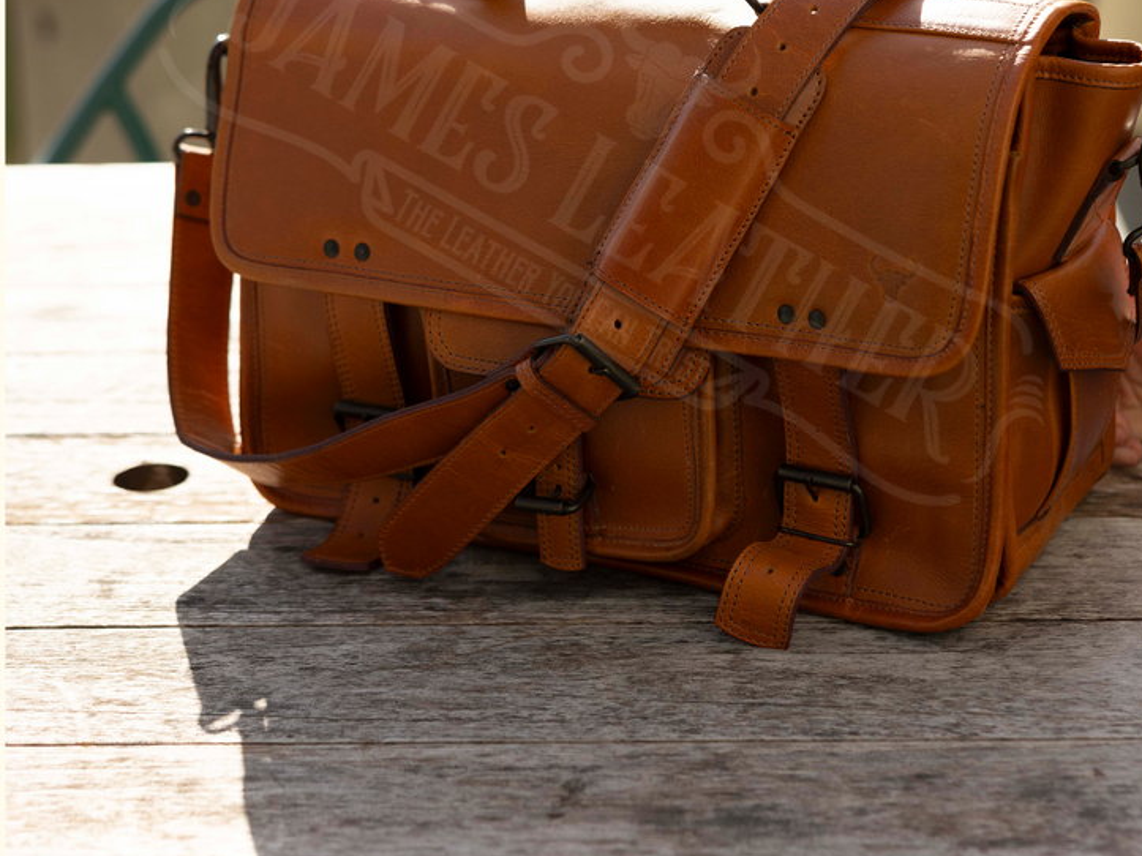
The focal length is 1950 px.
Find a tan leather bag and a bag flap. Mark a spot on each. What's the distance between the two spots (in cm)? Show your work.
Tan leather bag: at (667, 256), depth: about 87.1 cm
Bag flap: at (572, 120), depth: about 91.4 cm
Difference in the image plane: about 7.7 cm
Depth difference = 91.4 - 87.1 = 4.3 cm
Distance = sqrt(difference in the image plane^2 + depth difference^2) = sqrt(7.7^2 + 4.3^2) = 8.8 cm
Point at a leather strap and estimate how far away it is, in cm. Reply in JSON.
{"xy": [610, 308], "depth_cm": 87.7}
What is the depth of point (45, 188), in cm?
133.2
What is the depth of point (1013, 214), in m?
0.847
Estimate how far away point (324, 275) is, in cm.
94.7
